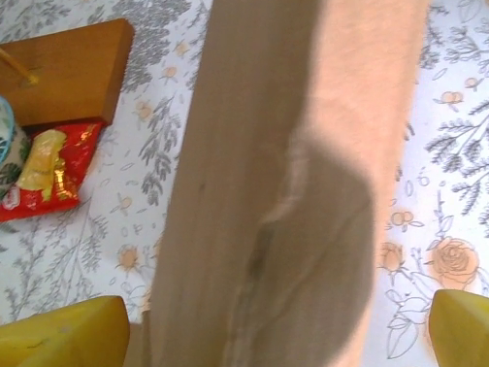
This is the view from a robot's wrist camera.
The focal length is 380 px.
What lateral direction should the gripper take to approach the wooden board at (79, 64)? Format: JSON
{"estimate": "left"}
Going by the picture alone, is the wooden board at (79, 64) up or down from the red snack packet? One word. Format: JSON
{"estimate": "up"}
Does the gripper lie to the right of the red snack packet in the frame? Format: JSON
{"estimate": true}
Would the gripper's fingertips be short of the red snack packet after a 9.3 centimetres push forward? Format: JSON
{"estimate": true}
